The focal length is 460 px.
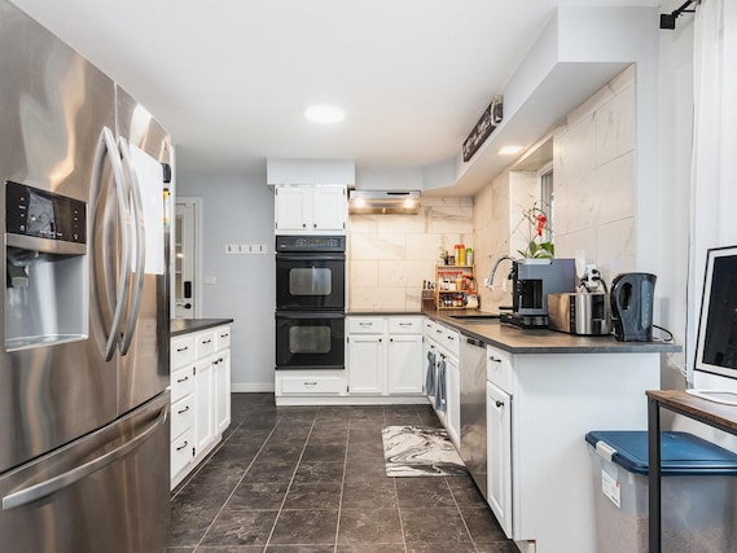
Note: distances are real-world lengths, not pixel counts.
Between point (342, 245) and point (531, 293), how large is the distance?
2.18 m

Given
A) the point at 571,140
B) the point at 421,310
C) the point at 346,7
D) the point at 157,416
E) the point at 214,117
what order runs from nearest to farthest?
the point at 157,416 < the point at 346,7 < the point at 571,140 < the point at 214,117 < the point at 421,310

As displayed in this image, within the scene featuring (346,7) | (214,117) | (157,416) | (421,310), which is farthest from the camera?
(421,310)

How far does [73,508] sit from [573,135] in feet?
9.21

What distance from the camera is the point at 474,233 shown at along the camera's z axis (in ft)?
16.5

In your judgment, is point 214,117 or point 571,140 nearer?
point 571,140

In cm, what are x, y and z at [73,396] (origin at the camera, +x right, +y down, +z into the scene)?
(-76, 31, 118)

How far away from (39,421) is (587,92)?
8.64 feet

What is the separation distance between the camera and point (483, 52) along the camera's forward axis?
2.40 meters

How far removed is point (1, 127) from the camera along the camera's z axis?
985 millimetres

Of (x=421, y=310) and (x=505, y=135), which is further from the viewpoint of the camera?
(x=421, y=310)

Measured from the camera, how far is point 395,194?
4.65 m

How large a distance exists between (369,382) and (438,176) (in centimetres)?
214

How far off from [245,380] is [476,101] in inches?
146

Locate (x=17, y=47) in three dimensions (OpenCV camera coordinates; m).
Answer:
(-0.78, -0.51, 1.03)

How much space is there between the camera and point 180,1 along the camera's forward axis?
1.99m

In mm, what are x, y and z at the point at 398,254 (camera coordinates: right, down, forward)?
(330, -244, 5055)

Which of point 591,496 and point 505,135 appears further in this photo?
point 505,135

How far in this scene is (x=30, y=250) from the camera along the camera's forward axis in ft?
3.67

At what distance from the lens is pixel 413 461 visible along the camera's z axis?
2958mm

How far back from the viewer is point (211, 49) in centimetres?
239

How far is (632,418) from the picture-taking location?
1832mm

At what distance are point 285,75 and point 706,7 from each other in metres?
2.00
